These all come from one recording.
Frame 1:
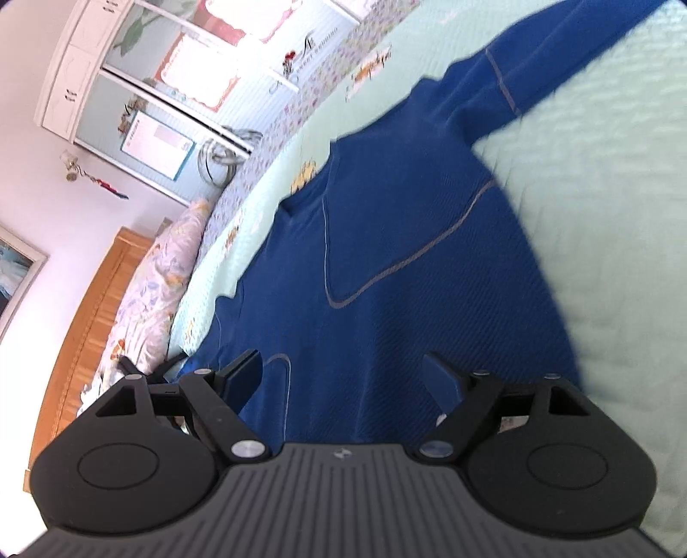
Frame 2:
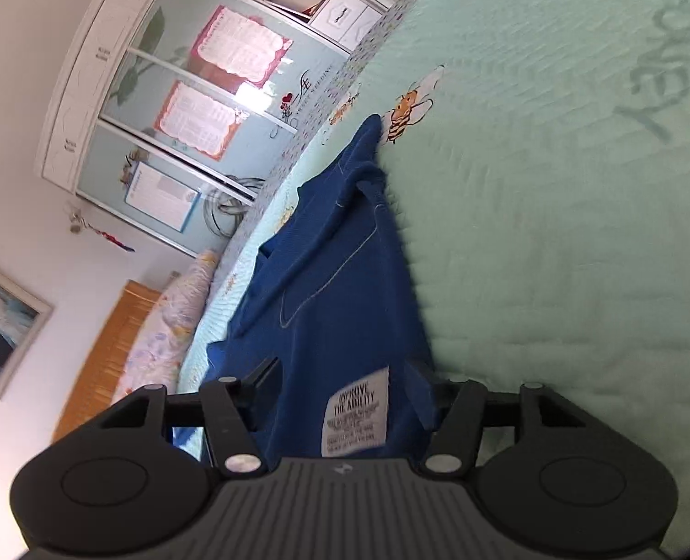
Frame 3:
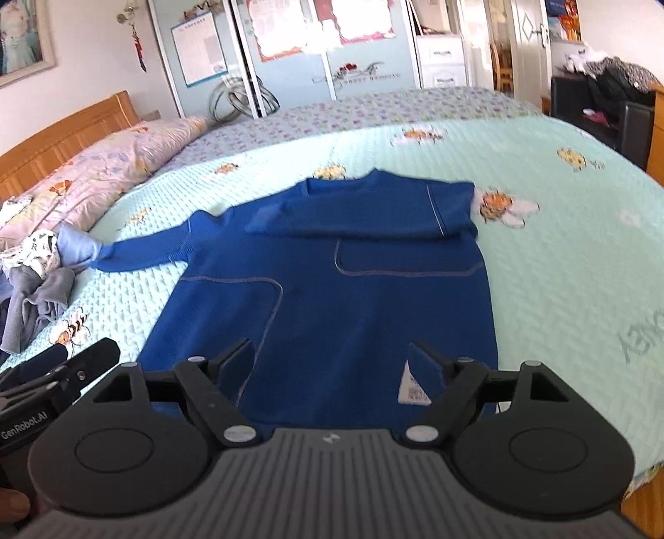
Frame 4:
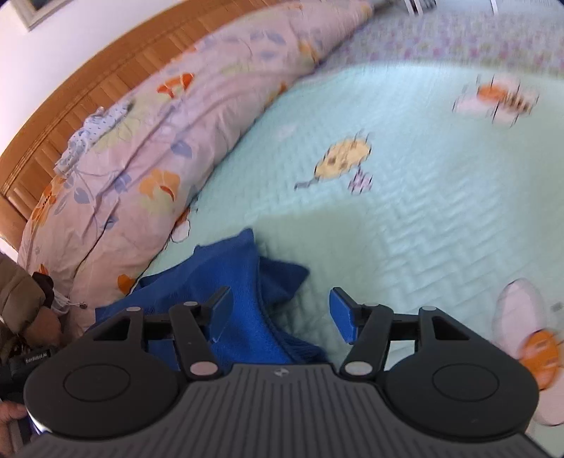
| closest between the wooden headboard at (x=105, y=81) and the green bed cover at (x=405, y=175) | The green bed cover. |
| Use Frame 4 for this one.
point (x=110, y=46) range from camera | 674 mm. |
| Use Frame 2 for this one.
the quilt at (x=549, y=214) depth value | 128 mm. |
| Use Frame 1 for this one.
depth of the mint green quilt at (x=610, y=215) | 118 mm. |
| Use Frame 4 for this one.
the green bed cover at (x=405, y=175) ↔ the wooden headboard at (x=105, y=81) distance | 1048 mm. |
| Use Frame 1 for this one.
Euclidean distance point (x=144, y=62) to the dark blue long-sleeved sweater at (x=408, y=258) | 2668 mm. |
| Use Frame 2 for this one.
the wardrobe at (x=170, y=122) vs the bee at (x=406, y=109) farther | The wardrobe. |
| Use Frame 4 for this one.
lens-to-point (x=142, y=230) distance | 438 mm. |
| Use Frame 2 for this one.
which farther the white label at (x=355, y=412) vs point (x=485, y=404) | The white label at (x=355, y=412). |
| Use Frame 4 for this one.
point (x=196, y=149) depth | 498 mm. |
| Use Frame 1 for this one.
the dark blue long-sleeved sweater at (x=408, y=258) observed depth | 227 mm. |
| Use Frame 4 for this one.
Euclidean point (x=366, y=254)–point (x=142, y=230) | 387 mm. |
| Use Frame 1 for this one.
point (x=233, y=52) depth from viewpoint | 1760 mm. |
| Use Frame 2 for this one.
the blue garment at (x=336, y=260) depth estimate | 299 mm. |
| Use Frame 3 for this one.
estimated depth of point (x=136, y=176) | 1052 mm. |
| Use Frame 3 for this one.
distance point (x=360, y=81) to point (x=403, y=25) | 593 mm. |
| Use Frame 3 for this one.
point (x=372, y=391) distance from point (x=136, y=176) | 1267 mm. |
